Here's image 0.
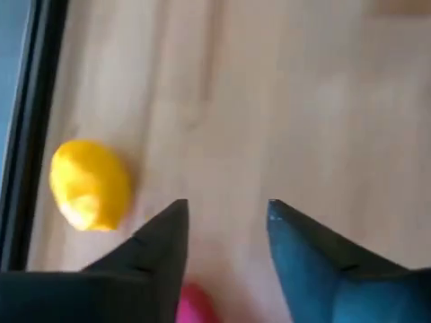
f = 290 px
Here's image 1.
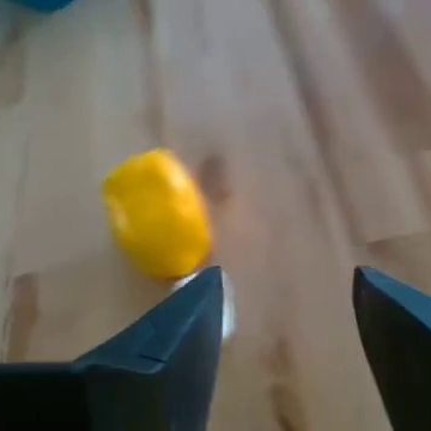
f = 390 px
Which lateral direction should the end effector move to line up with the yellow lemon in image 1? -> left
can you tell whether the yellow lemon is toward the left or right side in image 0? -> left
